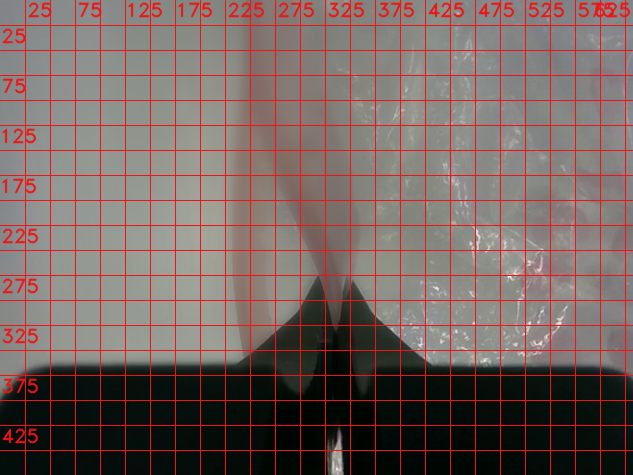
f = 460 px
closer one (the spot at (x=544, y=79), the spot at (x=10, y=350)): the spot at (x=544, y=79)
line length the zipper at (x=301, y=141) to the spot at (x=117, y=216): 100 millimetres
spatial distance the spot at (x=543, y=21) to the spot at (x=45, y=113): 233 millimetres
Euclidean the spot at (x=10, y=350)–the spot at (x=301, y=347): 257 millimetres
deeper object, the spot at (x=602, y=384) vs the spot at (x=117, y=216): the spot at (x=117, y=216)
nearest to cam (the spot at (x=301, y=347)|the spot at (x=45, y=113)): the spot at (x=301, y=347)
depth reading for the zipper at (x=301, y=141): 222 millimetres
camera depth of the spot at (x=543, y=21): 195 millimetres
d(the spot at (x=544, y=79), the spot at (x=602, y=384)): 207 millimetres
